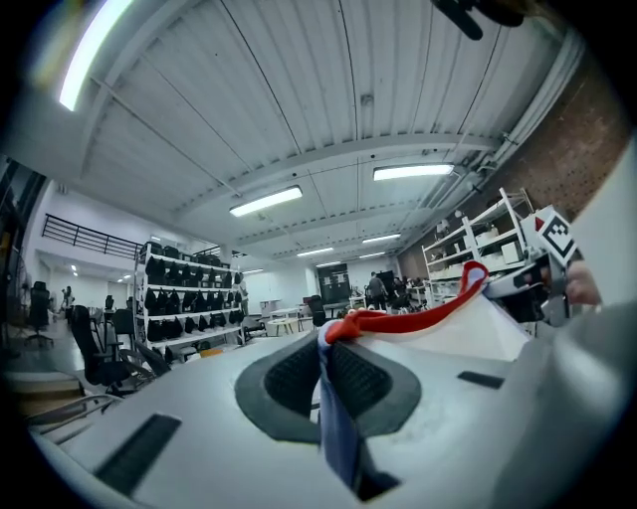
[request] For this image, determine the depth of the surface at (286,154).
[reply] Roughly 1.7 metres.
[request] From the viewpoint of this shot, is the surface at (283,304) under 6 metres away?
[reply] Yes.
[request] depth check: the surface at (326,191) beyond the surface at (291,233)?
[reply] No.
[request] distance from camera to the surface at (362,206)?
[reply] Roughly 3.3 metres.
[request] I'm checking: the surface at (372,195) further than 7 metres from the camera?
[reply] No.
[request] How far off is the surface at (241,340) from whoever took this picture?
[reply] Roughly 3.1 metres.
